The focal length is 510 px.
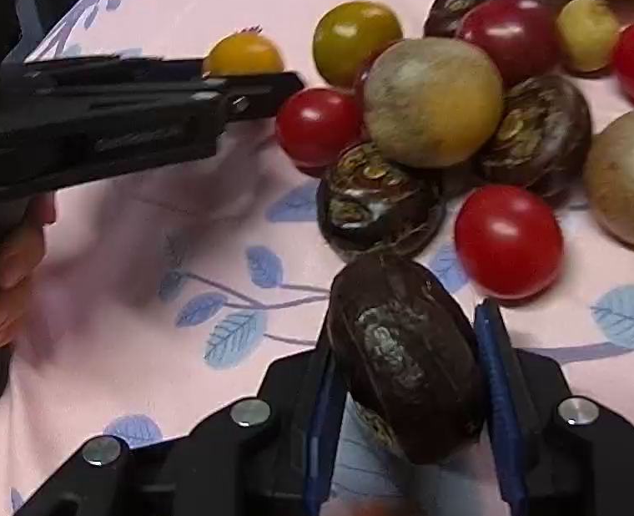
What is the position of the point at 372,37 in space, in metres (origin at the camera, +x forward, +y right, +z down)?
(0.186, 0.020, -0.085)

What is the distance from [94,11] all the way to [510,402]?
0.47m

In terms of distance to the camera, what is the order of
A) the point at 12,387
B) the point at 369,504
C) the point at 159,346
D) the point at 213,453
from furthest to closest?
the point at 12,387 → the point at 159,346 → the point at 369,504 → the point at 213,453

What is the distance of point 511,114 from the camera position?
14.1cm

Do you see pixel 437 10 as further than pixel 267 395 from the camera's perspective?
Yes

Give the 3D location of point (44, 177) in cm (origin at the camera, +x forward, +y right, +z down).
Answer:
(12.5, -7.5, -1.9)

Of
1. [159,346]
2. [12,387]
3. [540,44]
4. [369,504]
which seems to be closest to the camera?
[369,504]

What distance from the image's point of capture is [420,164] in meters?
0.15

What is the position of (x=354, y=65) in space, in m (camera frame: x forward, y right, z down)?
(0.190, 0.013, -0.075)

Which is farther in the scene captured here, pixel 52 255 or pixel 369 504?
pixel 52 255

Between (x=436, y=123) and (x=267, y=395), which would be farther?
(x=436, y=123)

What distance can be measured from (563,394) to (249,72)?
6.80 inches

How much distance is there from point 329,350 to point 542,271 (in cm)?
6.1

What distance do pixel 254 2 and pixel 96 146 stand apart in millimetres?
211

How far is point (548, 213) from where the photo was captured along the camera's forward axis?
124 millimetres

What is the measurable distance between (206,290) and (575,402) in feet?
0.46

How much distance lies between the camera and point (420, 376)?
0.292 ft

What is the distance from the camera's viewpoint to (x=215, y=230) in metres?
0.20

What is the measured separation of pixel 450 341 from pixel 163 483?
2.24 inches

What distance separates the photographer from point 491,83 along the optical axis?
13.4 centimetres

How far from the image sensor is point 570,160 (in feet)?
0.42

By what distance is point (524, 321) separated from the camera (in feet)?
0.44

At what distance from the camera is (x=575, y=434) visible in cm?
6.8
